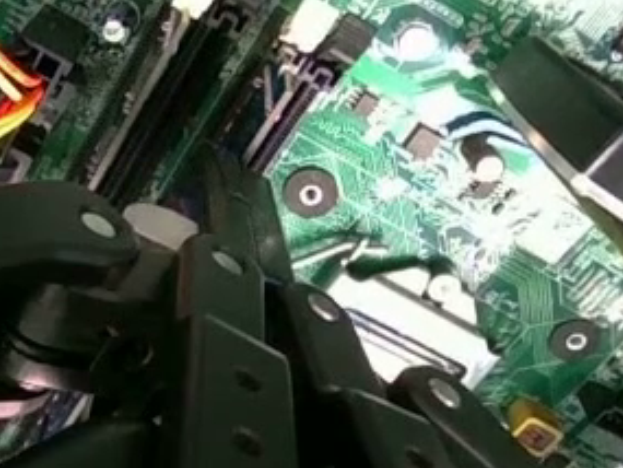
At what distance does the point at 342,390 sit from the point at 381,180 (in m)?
0.095

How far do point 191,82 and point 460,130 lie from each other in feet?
0.189

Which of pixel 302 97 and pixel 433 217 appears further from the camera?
pixel 433 217

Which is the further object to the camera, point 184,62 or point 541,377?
point 541,377

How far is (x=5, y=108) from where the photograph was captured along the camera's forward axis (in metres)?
0.147

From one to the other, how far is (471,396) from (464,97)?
7.8 cm

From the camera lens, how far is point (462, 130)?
0.189 m

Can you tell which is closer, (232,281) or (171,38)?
(232,281)

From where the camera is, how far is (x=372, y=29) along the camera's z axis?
6.31 inches

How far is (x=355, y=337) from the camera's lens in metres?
0.128

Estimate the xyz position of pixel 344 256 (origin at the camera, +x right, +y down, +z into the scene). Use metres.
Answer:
(0.007, 0.005, 0.201)

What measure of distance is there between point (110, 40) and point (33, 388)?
0.261 feet

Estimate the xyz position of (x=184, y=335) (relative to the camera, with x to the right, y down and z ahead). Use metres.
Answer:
(-0.014, 0.011, 0.096)

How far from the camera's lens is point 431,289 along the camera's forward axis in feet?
0.671

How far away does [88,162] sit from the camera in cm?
17.9

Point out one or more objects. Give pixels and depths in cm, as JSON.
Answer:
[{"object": "white end latch", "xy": [309, 18], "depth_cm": 15.9}]

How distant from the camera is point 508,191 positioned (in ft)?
0.651

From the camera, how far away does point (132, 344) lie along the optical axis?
0.111 meters
